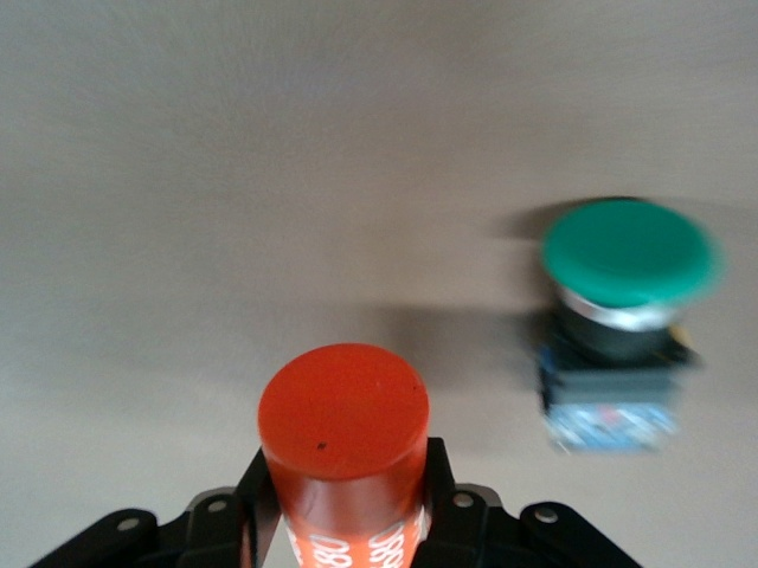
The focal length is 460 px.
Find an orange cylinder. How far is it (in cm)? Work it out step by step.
Location: (344, 414)
Endpoints: (264, 455), (425, 455)
Apparent size = 425 - 264 = 161 px
Physical size ≈ 4.1 cm
Distance from the camera = focal length · physical size / apparent size = 460 · 4.1 / 161 = 11.7 cm
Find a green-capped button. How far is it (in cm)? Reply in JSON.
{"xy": [624, 253], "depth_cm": 11.0}
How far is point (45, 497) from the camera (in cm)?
29.4
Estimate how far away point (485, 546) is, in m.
0.10
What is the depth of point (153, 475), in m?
0.26
